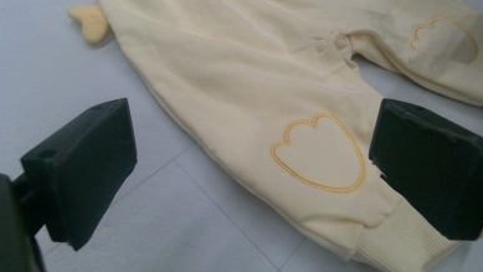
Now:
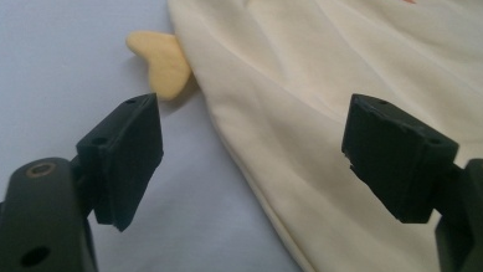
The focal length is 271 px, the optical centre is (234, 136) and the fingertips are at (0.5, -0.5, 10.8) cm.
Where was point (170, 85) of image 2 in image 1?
[96, 32]
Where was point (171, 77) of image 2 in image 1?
[96, 28]
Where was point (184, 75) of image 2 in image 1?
[104, 26]
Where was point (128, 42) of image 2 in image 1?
[69, 13]
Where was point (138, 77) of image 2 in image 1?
[75, 32]
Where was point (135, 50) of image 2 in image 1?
[73, 17]
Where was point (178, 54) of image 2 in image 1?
[100, 15]
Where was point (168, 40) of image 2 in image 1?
[94, 9]
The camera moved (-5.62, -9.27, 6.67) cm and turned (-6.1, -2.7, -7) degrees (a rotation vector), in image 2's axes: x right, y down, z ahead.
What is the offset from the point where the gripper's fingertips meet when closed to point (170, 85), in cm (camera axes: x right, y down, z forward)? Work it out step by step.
Match in image 1: (96, 32)
Lens distortion: small
Corrected for the turn = (96, 32) rotated by (6.1, 2.7, 7) degrees = (121, -16)
Disparity in y = -16 - 85 = -101 px
Pixels from centre = -16 - 136 = -152 px
Depth = (focal length * move down - pixels from centre * move ahead) / disparity = (271 * (-9.27) - (-152) * 6.67) / (-101) = (-2512.17 - (-1013.84)) / (-101) = -1498.33 / (-101) = 14.8 cm
Right of the camera = (x - centre x) * depth / focal length = (170 - 234) * 14.8 / 271 = -3.5 cm
Down from the camera = (y - centre y) * depth / focal length = (85 - 136) * 14.8 / 271 = -2.8 cm
Offset = (right, down, depth) - fingertips = (-3.5, -2.8, 14.8) - (0.5, -0.5, 10.8) = (-4.0, -2.3, 4.0) cm
If I closed now, would that point be between the fingertips? no
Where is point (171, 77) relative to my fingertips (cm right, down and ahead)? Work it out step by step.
Match in image 1: (96, 28)
Lens distortion: small
Corrected for the turn = (96, 28) rotated by (6.1, 2.7, 7) degrees = (121, -20)
Disparity in y = -20 - 77 = -97 px
Pixels from centre = -20 - 136 = -156 px
Depth = (focal length * move down - pixels from centre * move ahead) / disparity = (271 * (-9.27) - (-156) * 6.67) / (-97) = (-2512.17 - (-1040.52)) / (-97) = -1471.65 / (-97) = 15.2 cm
Right of the camera = (x - centre x) * depth / focal length = (171 - 234) * 15.2 / 271 = -3.5 cm
Down from the camera = (y - centre y) * depth / focal length = (77 - 136) * 15.2 / 271 = -3.3 cm
Offset = (right, down, depth) - fingertips = (-3.5, -3.3, 15.2) - (0.5, -0.5, 10.8) = (-4.0, -2.8, 4.4) cm
If I closed now, would that point be between the fingertips? no
